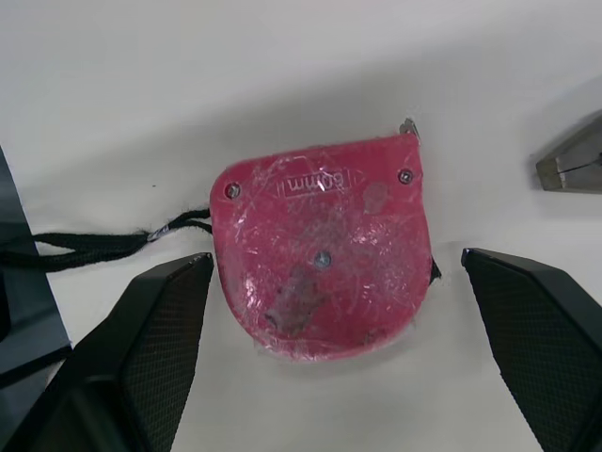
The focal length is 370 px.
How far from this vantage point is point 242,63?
4.48 inches

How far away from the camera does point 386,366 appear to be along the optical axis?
10.6cm

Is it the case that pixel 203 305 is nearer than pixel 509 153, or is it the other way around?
pixel 203 305

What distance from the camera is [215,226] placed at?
0.096m

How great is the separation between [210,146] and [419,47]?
71 millimetres

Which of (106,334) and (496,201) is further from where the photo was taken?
(496,201)

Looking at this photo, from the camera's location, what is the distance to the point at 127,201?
0.113 metres

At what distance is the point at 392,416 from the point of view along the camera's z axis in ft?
0.338

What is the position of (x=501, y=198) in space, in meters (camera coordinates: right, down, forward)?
(0.061, -0.009, 0.113)

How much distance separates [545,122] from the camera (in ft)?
0.374

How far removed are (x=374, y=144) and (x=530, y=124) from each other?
0.057 meters

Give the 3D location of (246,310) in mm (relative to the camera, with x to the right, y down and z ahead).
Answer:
(-14, 21, 91)

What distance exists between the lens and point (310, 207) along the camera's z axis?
0.305 feet

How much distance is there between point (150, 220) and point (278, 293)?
0.162 ft

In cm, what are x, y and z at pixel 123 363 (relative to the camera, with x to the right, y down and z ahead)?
(-2.8, 2.1, 5.7)

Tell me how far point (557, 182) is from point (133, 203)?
127mm

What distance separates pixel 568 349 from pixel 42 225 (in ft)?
0.455

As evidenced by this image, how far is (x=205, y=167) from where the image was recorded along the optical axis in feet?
0.370

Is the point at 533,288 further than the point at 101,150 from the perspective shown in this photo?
No

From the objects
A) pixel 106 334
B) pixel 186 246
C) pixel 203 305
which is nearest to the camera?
pixel 106 334

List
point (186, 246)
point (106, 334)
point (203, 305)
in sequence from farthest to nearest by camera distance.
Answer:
point (186, 246) > point (203, 305) > point (106, 334)

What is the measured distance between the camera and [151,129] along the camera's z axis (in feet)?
0.372
